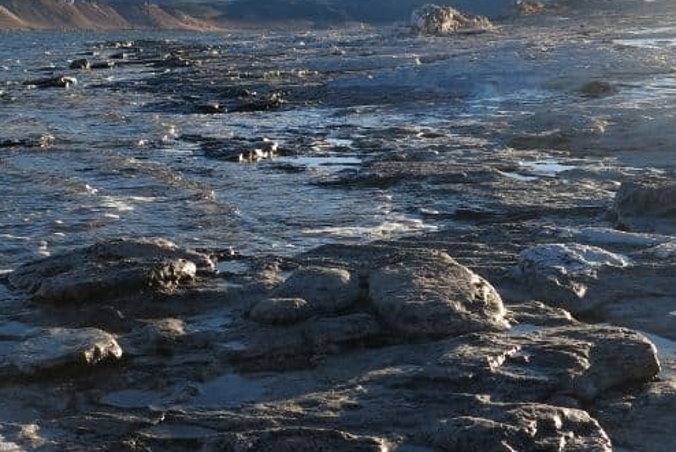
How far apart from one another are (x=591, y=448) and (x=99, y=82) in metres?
27.7

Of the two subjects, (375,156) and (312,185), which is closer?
(312,185)

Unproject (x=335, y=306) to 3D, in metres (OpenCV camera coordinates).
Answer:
(-0.02, 0.49, 5.83)

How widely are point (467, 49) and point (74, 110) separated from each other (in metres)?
16.1

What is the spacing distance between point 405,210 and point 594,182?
2.30 meters

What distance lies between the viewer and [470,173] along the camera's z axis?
1106 cm

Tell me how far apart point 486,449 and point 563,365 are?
40.1 inches

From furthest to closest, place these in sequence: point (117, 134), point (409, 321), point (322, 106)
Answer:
1. point (322, 106)
2. point (117, 134)
3. point (409, 321)

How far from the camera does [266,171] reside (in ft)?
38.7

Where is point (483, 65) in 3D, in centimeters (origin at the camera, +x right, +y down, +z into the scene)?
(363, -403, 2386)

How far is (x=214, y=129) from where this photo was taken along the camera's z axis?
16.6 metres

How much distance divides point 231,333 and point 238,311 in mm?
409

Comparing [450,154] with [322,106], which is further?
[322,106]

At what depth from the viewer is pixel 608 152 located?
40.4 feet

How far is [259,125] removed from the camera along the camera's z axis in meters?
17.2

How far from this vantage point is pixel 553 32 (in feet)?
141

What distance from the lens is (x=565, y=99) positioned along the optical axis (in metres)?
18.3

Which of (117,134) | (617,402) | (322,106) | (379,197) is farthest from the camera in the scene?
(322,106)

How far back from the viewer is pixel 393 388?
474 centimetres

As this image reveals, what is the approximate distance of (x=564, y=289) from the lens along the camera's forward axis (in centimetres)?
630

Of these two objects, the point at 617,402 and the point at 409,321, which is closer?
the point at 617,402

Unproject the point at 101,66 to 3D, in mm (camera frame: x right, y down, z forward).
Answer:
(-10055, -6795, 39599)

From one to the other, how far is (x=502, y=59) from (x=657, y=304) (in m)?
19.2
